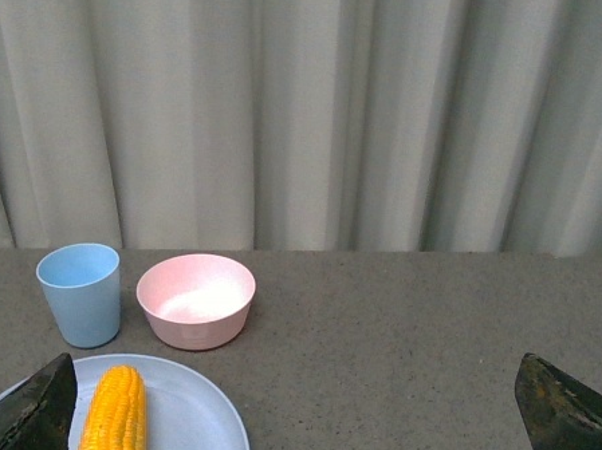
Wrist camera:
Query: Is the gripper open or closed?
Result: The gripper is open.
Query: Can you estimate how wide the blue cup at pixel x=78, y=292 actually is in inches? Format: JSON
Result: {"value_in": 2.7}
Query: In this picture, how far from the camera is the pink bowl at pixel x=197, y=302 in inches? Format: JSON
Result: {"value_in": 23.1}
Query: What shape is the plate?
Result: The plate is round.
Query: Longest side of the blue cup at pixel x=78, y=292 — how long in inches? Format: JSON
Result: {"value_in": 4.1}
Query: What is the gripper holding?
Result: Nothing.
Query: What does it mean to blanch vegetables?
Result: Boil briefly, then cool quickly
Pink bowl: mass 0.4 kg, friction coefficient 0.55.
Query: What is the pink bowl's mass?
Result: 0.4 kg
